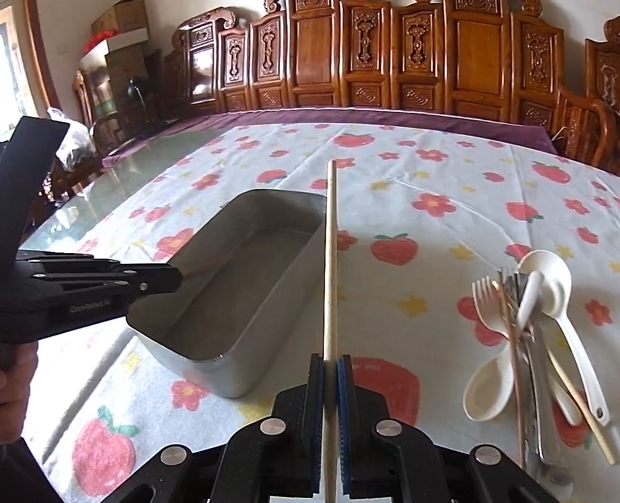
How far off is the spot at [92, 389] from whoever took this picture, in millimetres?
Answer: 235 millimetres
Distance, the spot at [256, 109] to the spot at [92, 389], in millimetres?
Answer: 1531 millimetres
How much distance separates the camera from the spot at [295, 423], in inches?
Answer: 3.2 inches
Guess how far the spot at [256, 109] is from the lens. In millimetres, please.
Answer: 1500 millimetres
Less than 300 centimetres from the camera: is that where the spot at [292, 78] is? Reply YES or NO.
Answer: YES
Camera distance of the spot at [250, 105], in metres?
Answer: 1.505 metres
